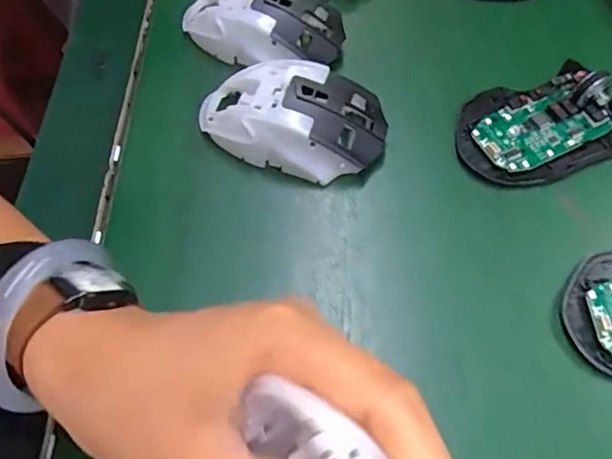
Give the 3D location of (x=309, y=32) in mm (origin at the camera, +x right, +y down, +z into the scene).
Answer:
(3, -133, 367)

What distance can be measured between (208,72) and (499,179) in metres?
0.200

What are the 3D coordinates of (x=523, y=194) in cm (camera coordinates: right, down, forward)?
(12.9, -2.2, 32.9)

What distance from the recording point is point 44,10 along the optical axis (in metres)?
0.877

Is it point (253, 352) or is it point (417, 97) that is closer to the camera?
point (253, 352)

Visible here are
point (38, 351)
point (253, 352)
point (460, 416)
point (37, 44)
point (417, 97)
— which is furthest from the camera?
point (37, 44)

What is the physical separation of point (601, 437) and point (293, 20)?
0.290m

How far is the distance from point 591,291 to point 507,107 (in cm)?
12.4

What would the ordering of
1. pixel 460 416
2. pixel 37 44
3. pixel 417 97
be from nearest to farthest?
pixel 460 416, pixel 417 97, pixel 37 44

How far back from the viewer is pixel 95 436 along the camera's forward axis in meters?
0.180

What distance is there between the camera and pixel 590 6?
1.351ft

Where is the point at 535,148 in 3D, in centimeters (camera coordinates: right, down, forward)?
(14.0, -5.0, 33.7)

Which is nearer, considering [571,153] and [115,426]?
[115,426]

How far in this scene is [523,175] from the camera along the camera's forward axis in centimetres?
33.2

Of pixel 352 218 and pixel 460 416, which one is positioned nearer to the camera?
pixel 460 416

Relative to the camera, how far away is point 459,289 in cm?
30.2

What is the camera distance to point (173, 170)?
35.0 cm

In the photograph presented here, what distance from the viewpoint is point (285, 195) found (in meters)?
0.333

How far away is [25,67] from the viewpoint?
945 millimetres

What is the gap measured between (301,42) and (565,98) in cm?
17.4

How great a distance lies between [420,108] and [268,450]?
255 millimetres

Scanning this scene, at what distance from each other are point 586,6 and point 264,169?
0.282 m

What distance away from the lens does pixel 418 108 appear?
1.211 feet
